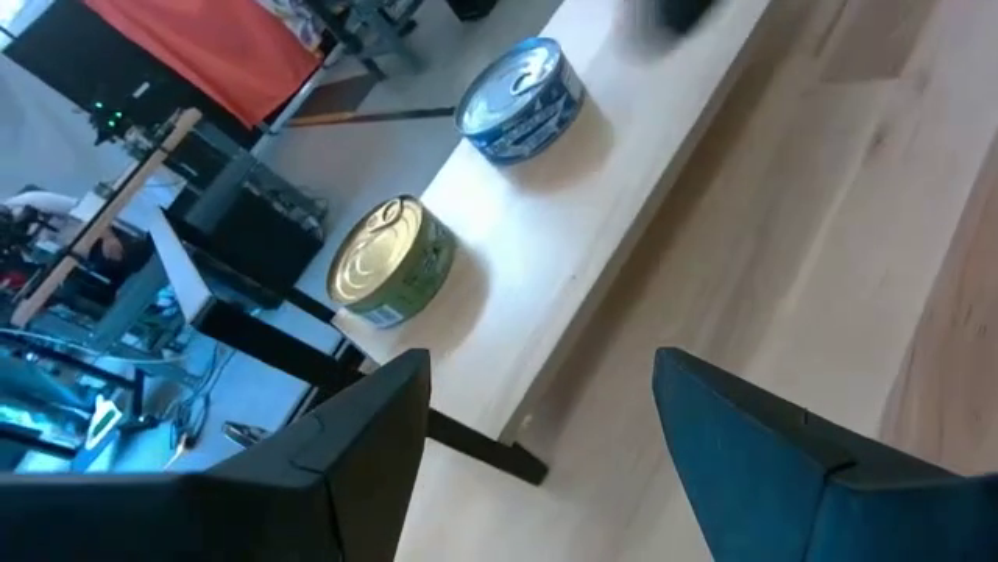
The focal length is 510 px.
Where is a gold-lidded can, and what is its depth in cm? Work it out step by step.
Location: (393, 259)
Opposite edges: (358, 315), (428, 209)
Span in pixels = sqrt((428 - 358)^2 + (315 - 209)^2) = 127 px
Real span ≈ 7.8 cm
Depth = focal length * real span / span in pixels = 510 * 7.8 / 127 = 31.3 cm
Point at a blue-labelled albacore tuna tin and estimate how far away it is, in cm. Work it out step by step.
Location: (521, 102)
Opposite edges: (472, 143), (570, 64)
Span in pixels = sqrt((570 - 472)^2 + (143 - 64)^2) = 126 px
Real span ≈ 8.0 cm
Depth = focal length * real span / span in pixels = 510 * 8.0 / 126 = 32.4 cm
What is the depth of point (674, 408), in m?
0.10
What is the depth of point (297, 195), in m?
2.89
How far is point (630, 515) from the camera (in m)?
0.22
